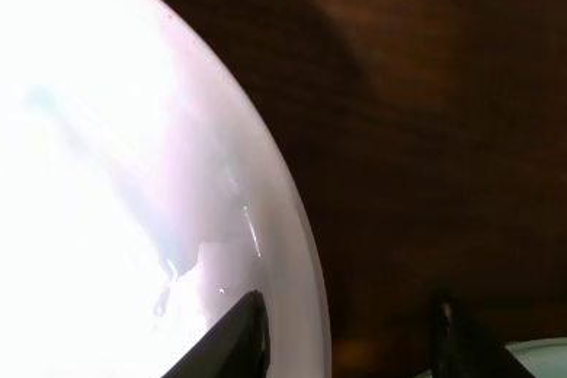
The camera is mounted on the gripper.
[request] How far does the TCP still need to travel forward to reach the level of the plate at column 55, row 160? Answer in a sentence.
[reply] The axial distance from the jaws to the plate at column 55, row 160 is 3.9 centimeters.
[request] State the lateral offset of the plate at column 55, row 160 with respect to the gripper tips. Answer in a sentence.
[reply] The left-right offset of the plate at column 55, row 160 with respect to the end effector is 7.5 centimeters left.
